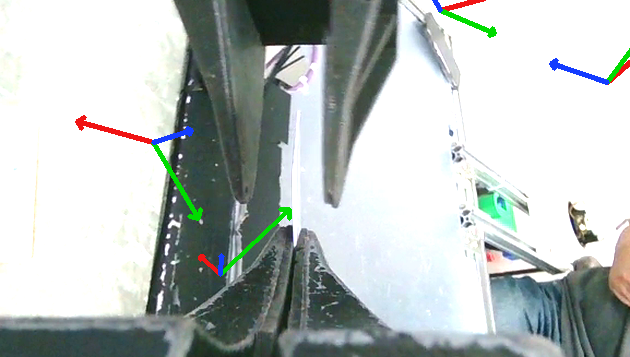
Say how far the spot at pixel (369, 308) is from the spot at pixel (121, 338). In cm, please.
52.4
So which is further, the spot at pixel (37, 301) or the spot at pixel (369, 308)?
spot at pixel (369, 308)
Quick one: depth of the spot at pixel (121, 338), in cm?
3.3
